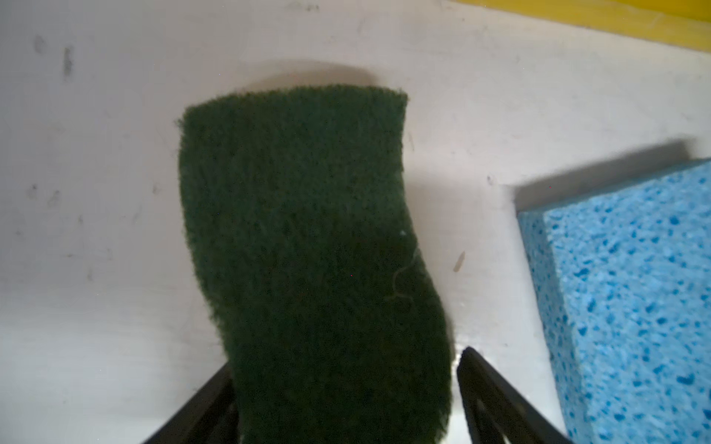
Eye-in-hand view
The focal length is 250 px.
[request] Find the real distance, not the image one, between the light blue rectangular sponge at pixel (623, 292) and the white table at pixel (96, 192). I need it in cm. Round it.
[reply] 19 cm
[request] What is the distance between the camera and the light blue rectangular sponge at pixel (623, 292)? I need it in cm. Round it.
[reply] 9 cm
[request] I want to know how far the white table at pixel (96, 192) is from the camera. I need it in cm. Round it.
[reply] 9 cm
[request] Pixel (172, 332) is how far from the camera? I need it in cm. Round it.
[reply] 10 cm
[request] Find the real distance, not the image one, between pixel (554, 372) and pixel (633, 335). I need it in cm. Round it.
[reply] 3 cm
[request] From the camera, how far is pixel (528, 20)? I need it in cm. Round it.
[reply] 9 cm
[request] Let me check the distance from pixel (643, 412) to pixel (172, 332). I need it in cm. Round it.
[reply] 18 cm
